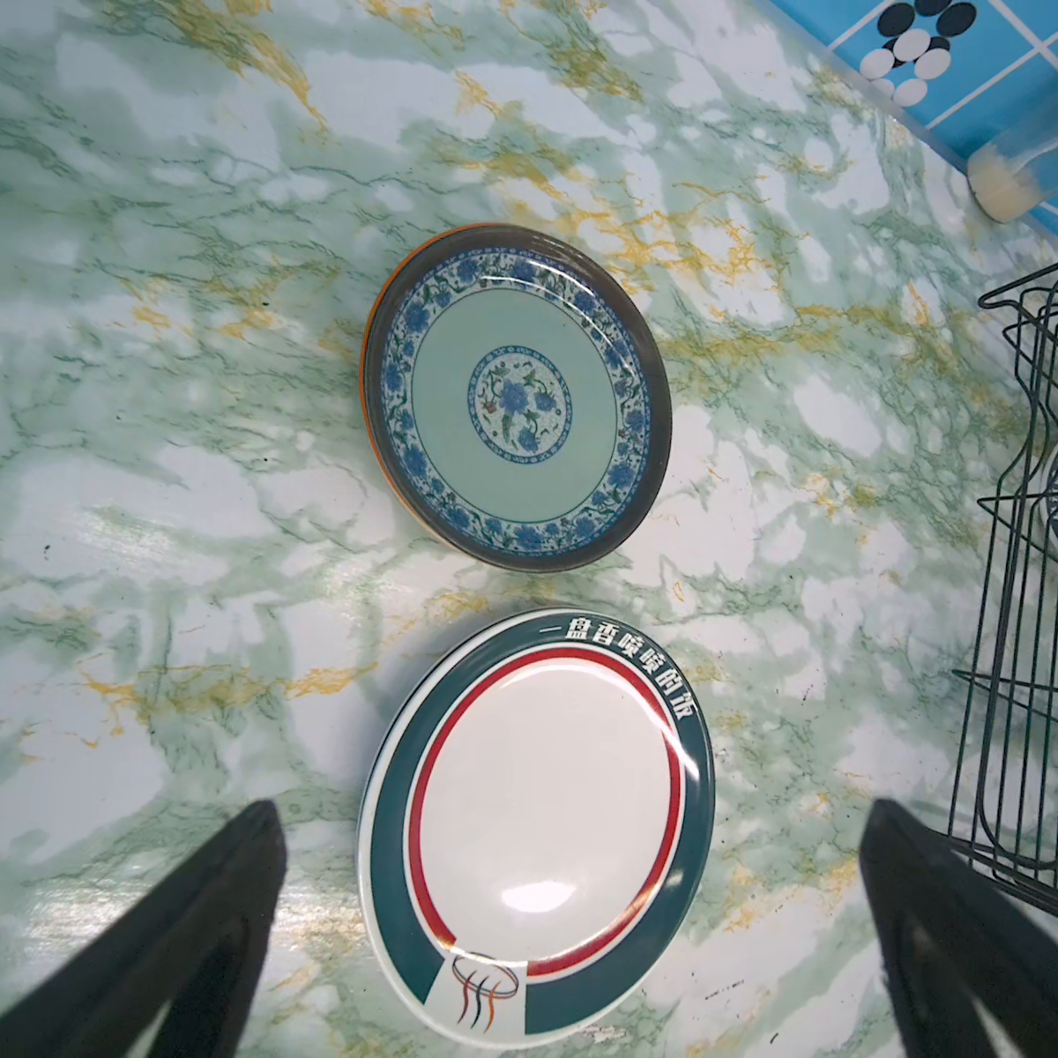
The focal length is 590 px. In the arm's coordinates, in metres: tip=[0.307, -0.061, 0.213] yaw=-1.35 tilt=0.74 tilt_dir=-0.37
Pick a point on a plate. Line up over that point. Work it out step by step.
Plate: pixel (541, 784)
Where the gripper would land: (366, 667)
Error right in the image ~ 0.088 m
Error up in the image ~ -0.061 m
Image right, in the arm's axes = (cos(yaw), sin(yaw)) = (cos(-1.35), sin(-1.35)) = (0.219, -0.976)
Image up, in the arm's axes = (-sin(yaw), cos(yaw)) = (0.976, 0.219)
Move = error right * image right + error up * image up = 0.088 * (0.219, -0.976) + (-0.061) * (0.976, 0.219) = (-0.040, -0.099) m
Target = tip + move = (0.307, -0.061) + (-0.040, -0.099) = (0.267, -0.160) m
Length of the move = sqrt((-0.040)**2 + (-0.099)**2) = 0.107 m
Already lined up (within 0.02 m)? 0.107 >= 0.02, so no
